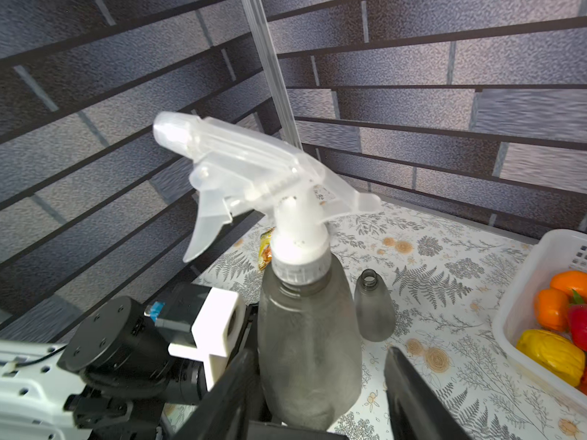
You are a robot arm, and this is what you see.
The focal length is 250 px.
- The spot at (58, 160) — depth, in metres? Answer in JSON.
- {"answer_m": 0.52}
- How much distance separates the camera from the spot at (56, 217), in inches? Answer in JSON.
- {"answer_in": 21}
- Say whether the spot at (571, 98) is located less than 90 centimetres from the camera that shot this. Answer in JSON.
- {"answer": true}
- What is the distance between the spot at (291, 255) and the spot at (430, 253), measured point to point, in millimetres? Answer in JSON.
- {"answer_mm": 558}
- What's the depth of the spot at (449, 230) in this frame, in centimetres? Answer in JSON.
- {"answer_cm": 59}
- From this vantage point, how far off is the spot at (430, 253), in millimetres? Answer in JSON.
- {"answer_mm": 561}
